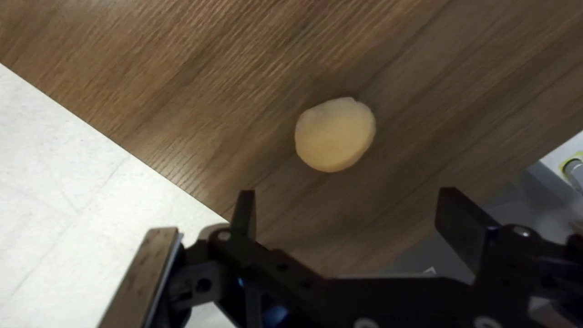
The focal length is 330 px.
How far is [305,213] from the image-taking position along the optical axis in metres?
0.264

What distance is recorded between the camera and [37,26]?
187 millimetres

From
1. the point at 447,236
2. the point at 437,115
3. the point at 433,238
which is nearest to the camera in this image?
the point at 447,236

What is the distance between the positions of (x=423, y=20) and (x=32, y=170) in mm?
1136

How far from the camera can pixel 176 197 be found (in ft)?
3.497

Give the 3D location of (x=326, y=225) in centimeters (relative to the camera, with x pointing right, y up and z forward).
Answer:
(2.8, -4.9, 27.1)

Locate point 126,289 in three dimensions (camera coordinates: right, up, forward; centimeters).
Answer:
(-4.3, -3.3, 8.8)

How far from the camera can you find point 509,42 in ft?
0.688

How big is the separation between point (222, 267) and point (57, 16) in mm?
176

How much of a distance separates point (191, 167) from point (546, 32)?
0.246 metres

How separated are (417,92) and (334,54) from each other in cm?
6.3

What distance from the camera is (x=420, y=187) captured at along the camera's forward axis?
0.259m

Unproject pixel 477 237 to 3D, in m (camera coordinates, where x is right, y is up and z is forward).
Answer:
(0.071, -0.028, 0.128)

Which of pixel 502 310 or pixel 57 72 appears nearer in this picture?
pixel 502 310

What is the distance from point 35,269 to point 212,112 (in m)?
1.322

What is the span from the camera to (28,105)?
0.877 meters

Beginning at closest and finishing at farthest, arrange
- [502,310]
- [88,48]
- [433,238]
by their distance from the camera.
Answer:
[502,310], [88,48], [433,238]

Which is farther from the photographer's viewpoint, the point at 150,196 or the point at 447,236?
the point at 150,196

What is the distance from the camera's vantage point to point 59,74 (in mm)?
201

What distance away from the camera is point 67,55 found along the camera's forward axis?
0.196 meters

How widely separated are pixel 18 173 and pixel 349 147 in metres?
1.131

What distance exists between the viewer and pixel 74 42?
0.632 feet

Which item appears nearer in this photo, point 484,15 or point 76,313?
point 484,15
